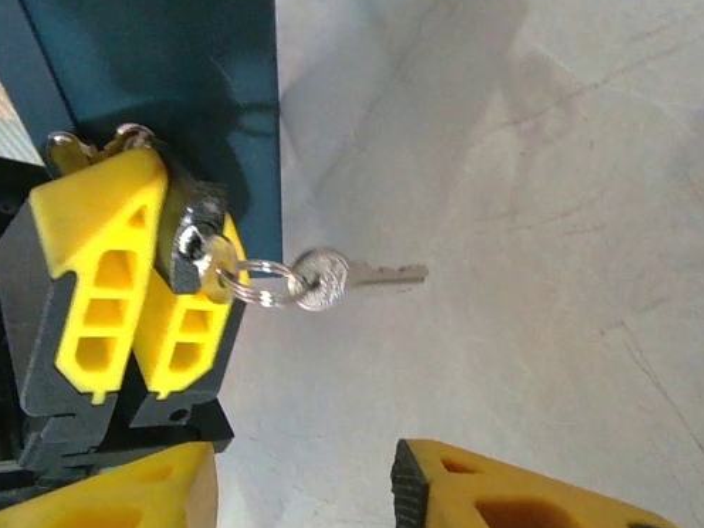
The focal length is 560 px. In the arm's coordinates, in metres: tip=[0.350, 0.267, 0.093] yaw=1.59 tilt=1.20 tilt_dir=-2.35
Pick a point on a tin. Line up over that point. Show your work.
Tin: at (134, 19)
Where the gripper would land: (605, 452)
Offset right in the image ≈ -0.033 m
Offset up in the image ≈ 0.104 m
Image right, in the arm's axes = (cos(yaw), sin(yaw)) = (cos(1.59), sin(1.59)) = (-0.019, 1.000)
Image up, in the arm's axes = (-sin(yaw), cos(yaw)) = (-1.000, -0.019)
Move = offset right * image right + offset up * image up = -0.033 * (-0.019, 1.000) + 0.104 * (-1.000, -0.019) = (-0.103, -0.035) m
Target = tip + move = (0.350, 0.267) + (-0.103, -0.035) = (0.247, 0.232) m
Distance to move = sqrt((-0.103)^2 + (-0.035)^2) = 0.109 m
Already lined up (within 0.02 m)? 0.109 >= 0.02, so no
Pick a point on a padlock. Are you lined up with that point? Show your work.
Padlock: at (193, 222)
Where the gripper would land: (605, 452)
Offset right in the image ≈ -0.039 m
Offset up in the image ≈ 0.056 m
Image right, in the arm's axes = (cos(yaw), sin(yaw)) = (cos(1.59), sin(1.59)) = (-0.019, 1.000)
Image up, in the arm's axes = (-sin(yaw), cos(yaw)) = (-1.000, -0.019)
Move = offset right * image right + offset up * image up = -0.039 * (-0.019, 1.000) + 0.056 * (-1.000, -0.019) = (-0.055, -0.040) m
Target = tip + move = (0.350, 0.267) + (-0.055, -0.040) = (0.295, 0.227) m
Distance to move = sqrt((-0.055)^2 + (-0.040)^2) = 0.068 m
Lined up (within 0.02 m)? 0.068 >= 0.02, so no
